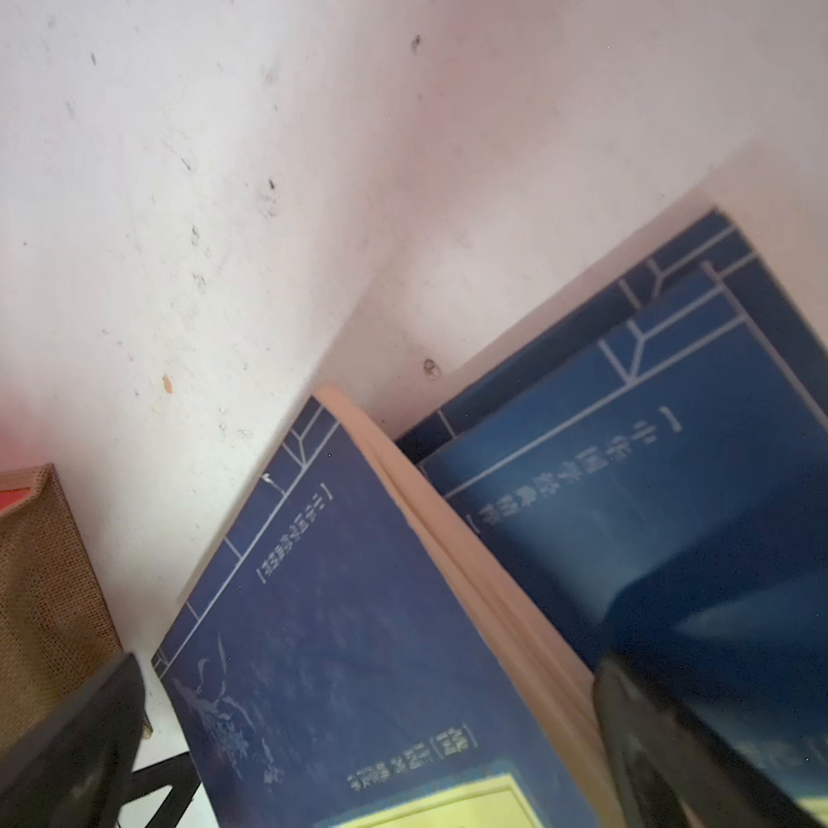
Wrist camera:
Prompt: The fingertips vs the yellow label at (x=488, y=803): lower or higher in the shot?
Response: higher

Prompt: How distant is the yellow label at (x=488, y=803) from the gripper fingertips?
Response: 4.6 cm

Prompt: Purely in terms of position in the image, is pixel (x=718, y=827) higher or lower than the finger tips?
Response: lower

